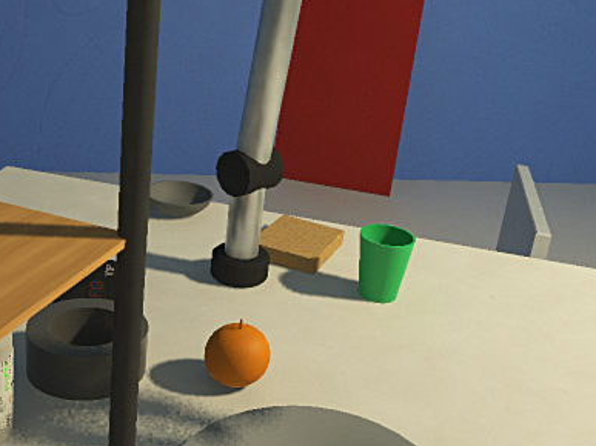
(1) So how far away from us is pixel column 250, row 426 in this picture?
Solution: 75.8 centimetres
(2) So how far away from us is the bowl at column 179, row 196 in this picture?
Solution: 128.1 centimetres
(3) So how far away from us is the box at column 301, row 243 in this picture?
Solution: 113.9 centimetres
